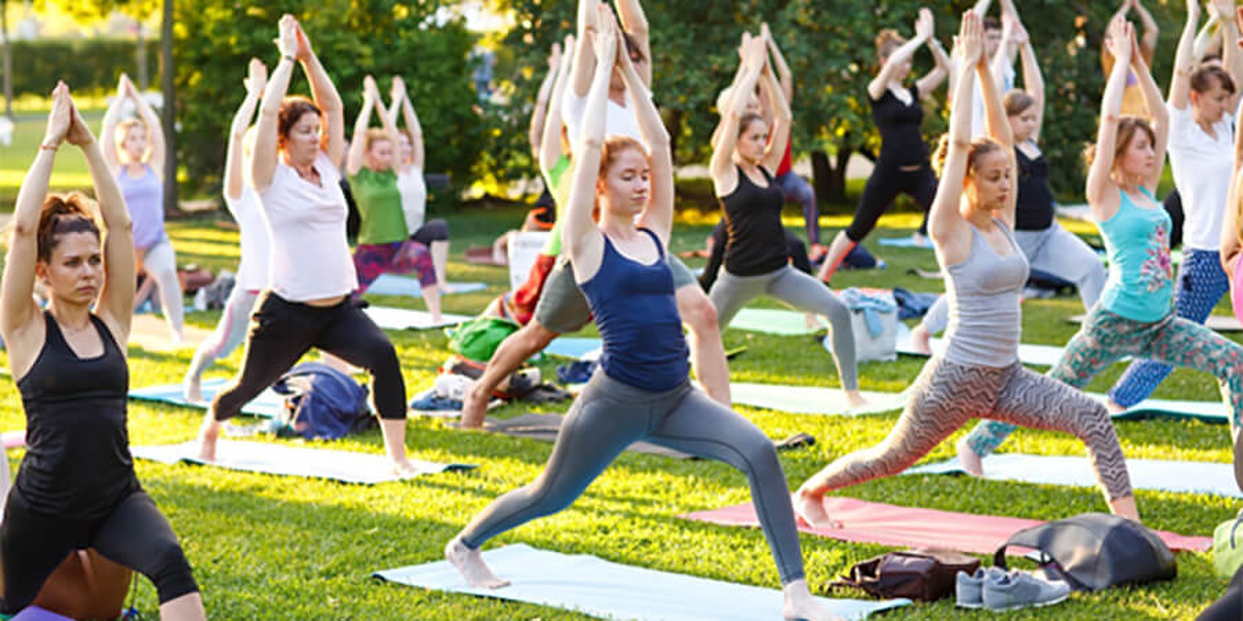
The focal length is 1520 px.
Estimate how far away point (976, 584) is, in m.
5.129
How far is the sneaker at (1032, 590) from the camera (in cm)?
508.6
